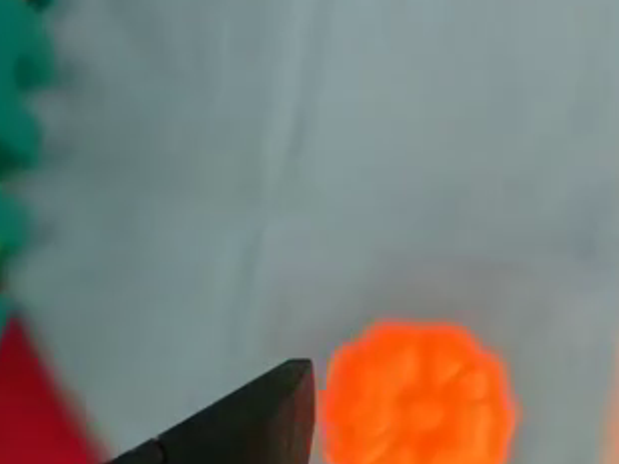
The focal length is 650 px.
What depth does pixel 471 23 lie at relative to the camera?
0.213 metres

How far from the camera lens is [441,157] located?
205mm

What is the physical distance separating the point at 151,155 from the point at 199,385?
7.3 cm

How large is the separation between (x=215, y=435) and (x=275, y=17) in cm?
16.8

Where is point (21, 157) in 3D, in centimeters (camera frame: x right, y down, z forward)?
(-8.0, -2.1, 19.9)

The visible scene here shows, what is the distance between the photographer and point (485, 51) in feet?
0.690

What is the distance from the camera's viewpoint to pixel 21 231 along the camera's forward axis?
20.6 cm

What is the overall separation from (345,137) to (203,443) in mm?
144

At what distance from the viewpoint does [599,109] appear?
0.203 m

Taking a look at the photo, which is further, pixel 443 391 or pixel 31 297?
pixel 31 297

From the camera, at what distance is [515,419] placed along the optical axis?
0.187 metres

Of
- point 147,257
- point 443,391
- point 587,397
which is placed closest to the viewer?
point 443,391

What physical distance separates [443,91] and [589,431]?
0.384ft

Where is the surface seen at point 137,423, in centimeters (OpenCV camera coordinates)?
(-5.0, 5.6, 19.7)

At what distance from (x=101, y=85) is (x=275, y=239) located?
2.92 inches

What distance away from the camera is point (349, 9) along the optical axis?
218 millimetres

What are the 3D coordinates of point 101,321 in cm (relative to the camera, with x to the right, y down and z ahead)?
(-6.1, 2.7, 20.4)

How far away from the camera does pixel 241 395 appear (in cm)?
9.2

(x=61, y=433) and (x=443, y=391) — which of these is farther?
(x=61, y=433)

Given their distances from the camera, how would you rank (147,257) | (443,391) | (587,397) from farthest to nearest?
(147,257) → (587,397) → (443,391)

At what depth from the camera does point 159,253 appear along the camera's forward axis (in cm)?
20.7

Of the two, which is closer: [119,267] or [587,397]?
[587,397]

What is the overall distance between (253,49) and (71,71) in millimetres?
57
